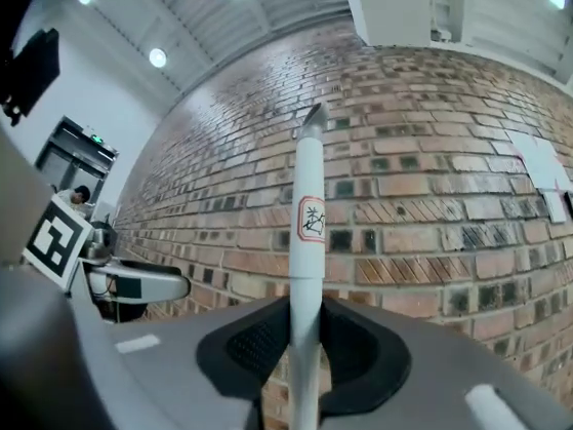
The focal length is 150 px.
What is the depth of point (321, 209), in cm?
10.6
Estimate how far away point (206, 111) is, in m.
1.038
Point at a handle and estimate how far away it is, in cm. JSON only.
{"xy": [308, 268], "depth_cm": 9.7}
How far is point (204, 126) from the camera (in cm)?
88.2
